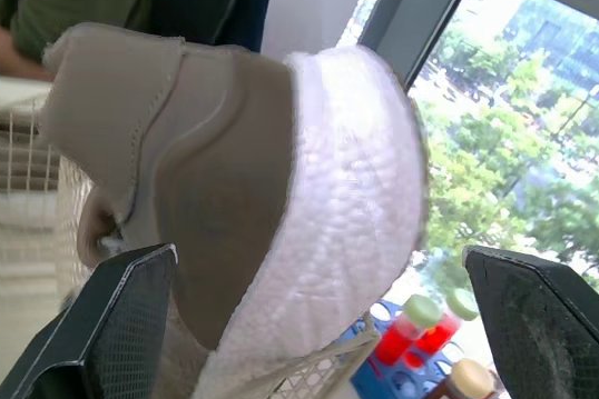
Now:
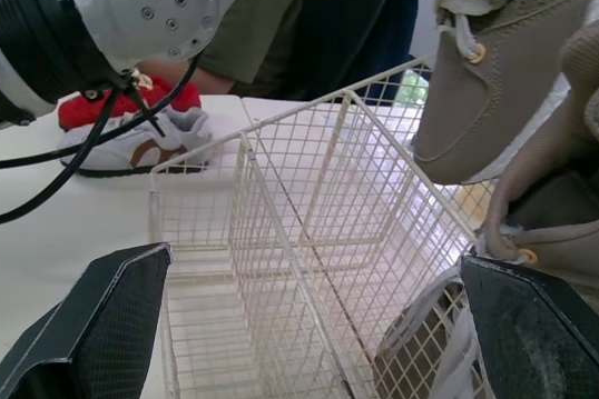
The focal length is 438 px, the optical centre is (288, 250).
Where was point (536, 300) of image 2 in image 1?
on the gripper
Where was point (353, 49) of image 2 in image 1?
hidden
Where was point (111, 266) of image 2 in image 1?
on the gripper
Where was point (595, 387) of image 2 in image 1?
on the gripper
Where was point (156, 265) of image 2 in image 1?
on the gripper
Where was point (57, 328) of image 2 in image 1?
on the gripper
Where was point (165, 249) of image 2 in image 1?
on the gripper
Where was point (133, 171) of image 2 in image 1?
out of view
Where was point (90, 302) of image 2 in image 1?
on the gripper
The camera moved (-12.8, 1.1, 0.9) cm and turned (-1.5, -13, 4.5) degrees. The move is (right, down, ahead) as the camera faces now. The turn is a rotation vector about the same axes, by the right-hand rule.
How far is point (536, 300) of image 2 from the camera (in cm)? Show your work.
Same point in image 1: it moves with the camera, so can't triangulate
Depth by eye ~ 7.4 cm
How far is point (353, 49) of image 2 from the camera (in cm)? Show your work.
Same point in image 1: hidden, so can't triangulate
Depth by eye ~ 78.5 cm
